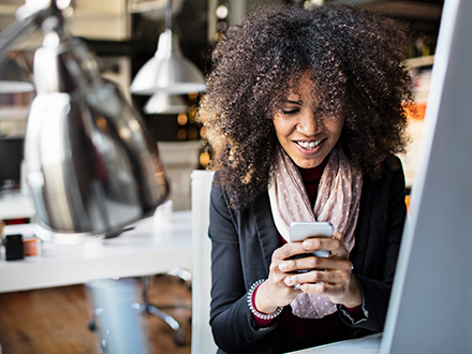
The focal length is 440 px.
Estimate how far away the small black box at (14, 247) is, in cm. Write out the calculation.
Edges: (14, 234), (14, 260)
True size ≈ 11.0 cm
Size in the image = 260 − 234 = 26 px
Depth = focal length × true size / size in the image = 440 × 11.0 / 26 = 186.2 cm
